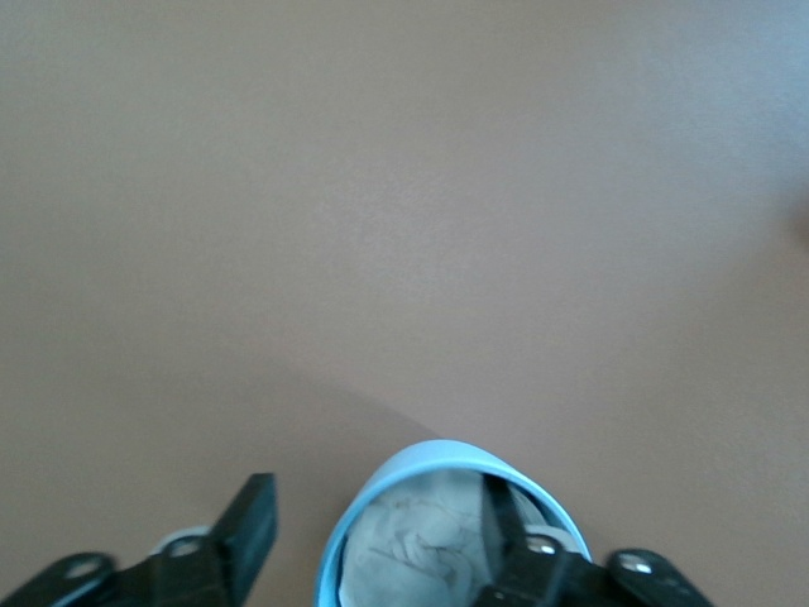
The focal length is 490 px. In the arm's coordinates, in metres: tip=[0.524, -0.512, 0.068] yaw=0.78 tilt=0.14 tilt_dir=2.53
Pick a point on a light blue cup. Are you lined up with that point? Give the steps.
Light blue cup: pixel (445, 533)
Where the gripper would land: (377, 494)
Offset right in the image: about 0.023 m
Offset up in the image: about -0.011 m
Image right, in the arm's axes = (cos(yaw), sin(yaw)) = (cos(0.78), sin(0.78)) = (0.711, 0.703)
Image up, in the arm's axes = (-sin(yaw), cos(yaw)) = (-0.703, 0.711)
Move = offset right * image right + offset up * image up = 0.023 * (0.711, 0.703) + (-0.011) * (-0.703, 0.711) = (0.024, 0.008) m
New position = tip + move = (0.524, -0.512) + (0.024, 0.008) = (0.548, -0.504) m
Distance to move = sqrt(0.024^2 + 0.008^2) = 0.025 m
Lined up (within 0.02 m)? 0.025 >= 0.02, so no
